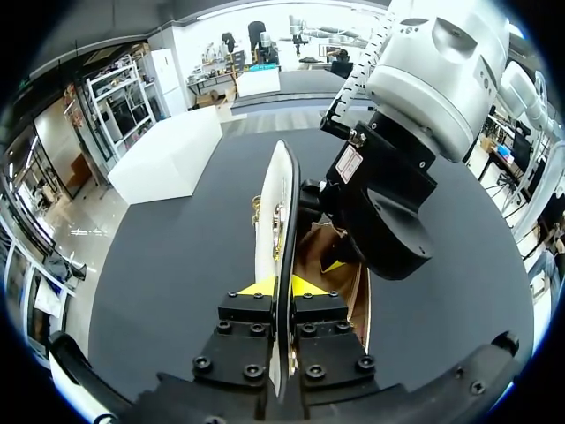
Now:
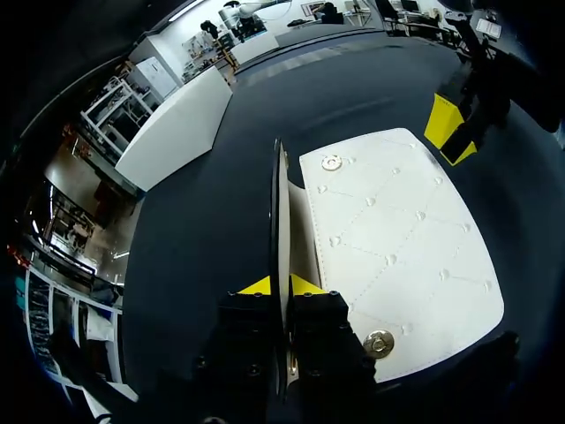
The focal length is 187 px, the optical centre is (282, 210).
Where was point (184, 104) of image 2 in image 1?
[178, 150]
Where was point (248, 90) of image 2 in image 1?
[235, 141]
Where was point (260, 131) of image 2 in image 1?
[232, 196]
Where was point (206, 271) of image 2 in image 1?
[173, 297]
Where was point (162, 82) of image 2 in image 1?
[168, 78]
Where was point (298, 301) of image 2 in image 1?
on the gripper
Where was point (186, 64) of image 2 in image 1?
[195, 68]
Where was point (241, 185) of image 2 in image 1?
[208, 241]
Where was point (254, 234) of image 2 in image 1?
[211, 282]
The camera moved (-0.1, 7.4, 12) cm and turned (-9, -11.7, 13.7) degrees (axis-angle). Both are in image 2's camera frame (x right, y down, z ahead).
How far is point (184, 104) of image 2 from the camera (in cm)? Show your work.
Match in image 1: (178, 150)
Lens distortion: too large to triangulate
Estimated depth ≈ 33.7 cm
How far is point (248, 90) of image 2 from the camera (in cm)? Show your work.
Match in image 1: (235, 141)
Lens distortion: too large to triangulate
Estimated depth ≈ 56.5 cm
